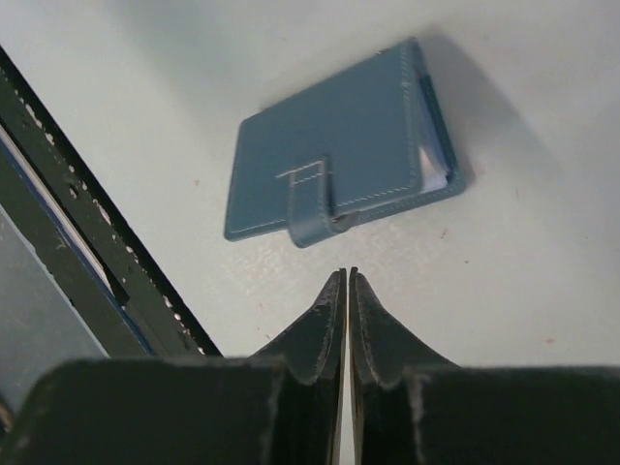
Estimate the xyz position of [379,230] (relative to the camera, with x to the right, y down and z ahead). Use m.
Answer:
(0.039, -0.001, 0.231)

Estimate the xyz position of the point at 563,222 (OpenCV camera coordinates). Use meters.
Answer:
(0.116, -0.005, 0.180)

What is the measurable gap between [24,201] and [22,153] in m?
0.04

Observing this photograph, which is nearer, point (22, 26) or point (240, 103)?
point (240, 103)

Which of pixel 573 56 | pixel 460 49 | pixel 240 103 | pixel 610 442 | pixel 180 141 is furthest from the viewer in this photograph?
pixel 180 141

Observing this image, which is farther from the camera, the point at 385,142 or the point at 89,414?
the point at 385,142

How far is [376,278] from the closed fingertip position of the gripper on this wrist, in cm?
9.7

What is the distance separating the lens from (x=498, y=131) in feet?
0.60

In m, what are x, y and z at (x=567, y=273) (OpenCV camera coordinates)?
(0.122, 0.019, 0.186)

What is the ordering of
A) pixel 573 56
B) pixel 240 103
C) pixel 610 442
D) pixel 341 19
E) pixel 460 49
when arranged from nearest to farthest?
pixel 610 442
pixel 573 56
pixel 460 49
pixel 341 19
pixel 240 103

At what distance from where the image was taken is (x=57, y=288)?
1.388ft

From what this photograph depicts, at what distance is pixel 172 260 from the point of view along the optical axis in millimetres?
330

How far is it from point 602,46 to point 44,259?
18.16 inches

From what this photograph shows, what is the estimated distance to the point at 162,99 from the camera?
0.932 ft

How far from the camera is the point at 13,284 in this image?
471 mm

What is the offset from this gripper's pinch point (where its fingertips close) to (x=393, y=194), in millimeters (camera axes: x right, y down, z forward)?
(19, -32, 10)

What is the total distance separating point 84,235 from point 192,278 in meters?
0.12

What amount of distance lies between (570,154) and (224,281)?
0.764ft

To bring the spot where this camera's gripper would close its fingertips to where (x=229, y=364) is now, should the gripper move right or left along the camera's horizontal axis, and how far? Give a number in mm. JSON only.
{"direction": "left", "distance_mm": 20}

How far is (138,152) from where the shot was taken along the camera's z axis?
312 millimetres

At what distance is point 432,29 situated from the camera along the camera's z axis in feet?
0.61

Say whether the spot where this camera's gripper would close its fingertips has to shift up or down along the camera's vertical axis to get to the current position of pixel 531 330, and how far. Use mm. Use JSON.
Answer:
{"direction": "down", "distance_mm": 34}

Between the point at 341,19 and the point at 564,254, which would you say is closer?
the point at 564,254

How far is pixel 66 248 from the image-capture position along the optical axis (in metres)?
0.39

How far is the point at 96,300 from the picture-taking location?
0.40 meters

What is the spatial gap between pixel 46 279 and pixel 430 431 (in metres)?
0.48
